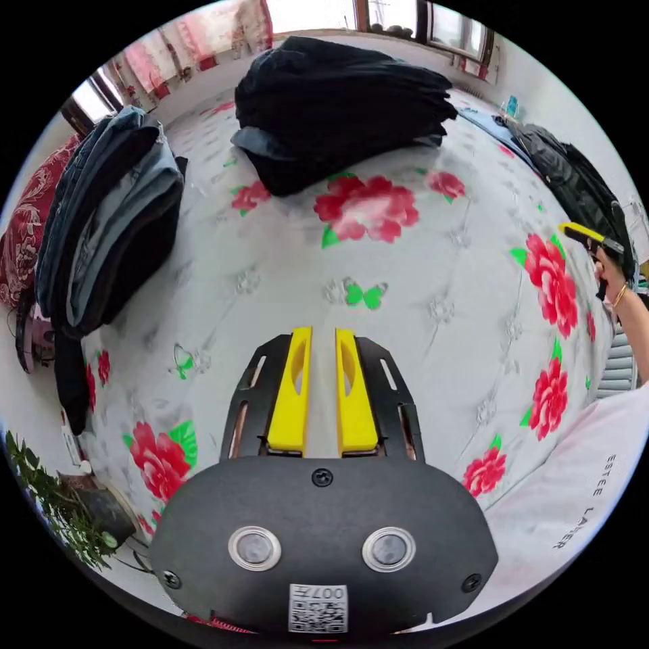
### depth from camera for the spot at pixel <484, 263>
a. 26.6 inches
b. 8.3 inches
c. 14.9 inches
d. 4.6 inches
b

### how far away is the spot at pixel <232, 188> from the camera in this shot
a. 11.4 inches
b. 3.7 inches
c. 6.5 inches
a

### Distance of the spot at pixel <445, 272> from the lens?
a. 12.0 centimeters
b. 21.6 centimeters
b

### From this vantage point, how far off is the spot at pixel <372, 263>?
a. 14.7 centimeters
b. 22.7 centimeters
b

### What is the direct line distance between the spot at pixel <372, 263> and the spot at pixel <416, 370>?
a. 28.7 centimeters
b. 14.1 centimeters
b

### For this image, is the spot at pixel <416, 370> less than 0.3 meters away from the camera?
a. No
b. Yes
b

